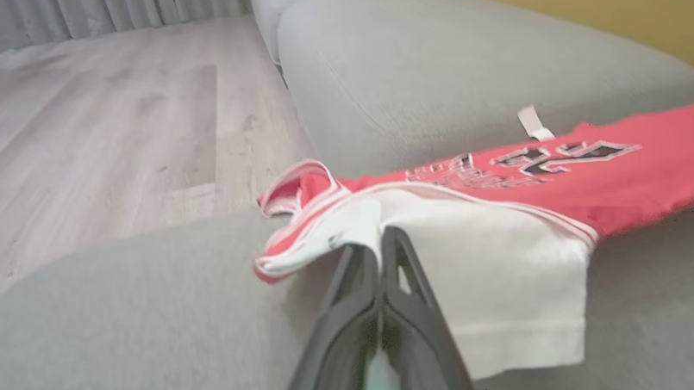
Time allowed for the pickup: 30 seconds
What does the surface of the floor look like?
It has a pale wood-grain look with plank lines.
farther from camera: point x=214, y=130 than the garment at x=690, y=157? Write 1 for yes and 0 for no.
1
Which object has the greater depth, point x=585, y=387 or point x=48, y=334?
point x=48, y=334
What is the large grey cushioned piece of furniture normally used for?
It is normally used for sitting or lounging on.
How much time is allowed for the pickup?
30 seconds
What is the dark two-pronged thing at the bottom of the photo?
The gripper's jaws
